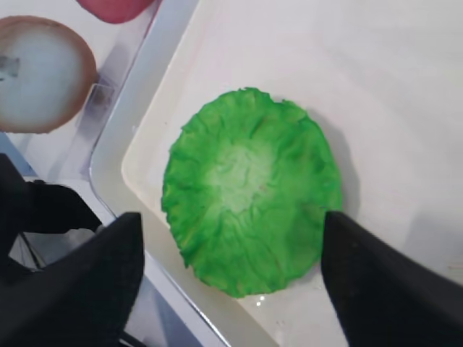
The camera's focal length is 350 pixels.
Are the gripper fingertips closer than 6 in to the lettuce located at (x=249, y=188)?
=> yes
